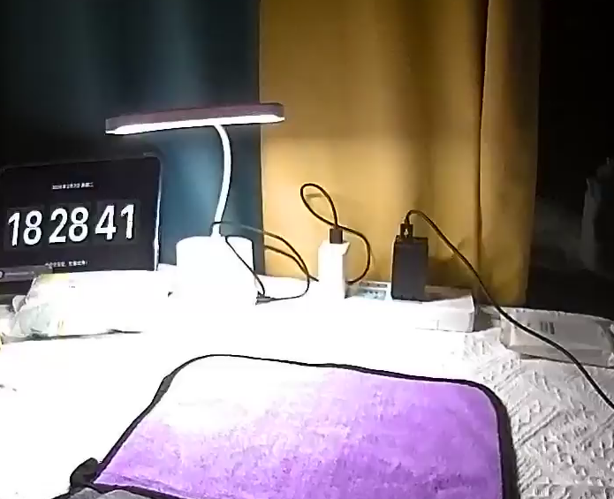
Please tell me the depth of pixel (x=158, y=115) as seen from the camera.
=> Roughly 45.1 centimeters from the viewpoint.
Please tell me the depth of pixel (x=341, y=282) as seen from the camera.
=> Roughly 60.5 centimeters from the viewpoint.
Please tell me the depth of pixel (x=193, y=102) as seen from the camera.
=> Roughly 65.6 centimeters from the viewpoint.
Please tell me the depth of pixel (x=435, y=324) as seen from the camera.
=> Roughly 59.2 centimeters from the viewpoint.
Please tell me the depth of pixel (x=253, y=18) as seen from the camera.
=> Roughly 62.9 centimeters from the viewpoint.
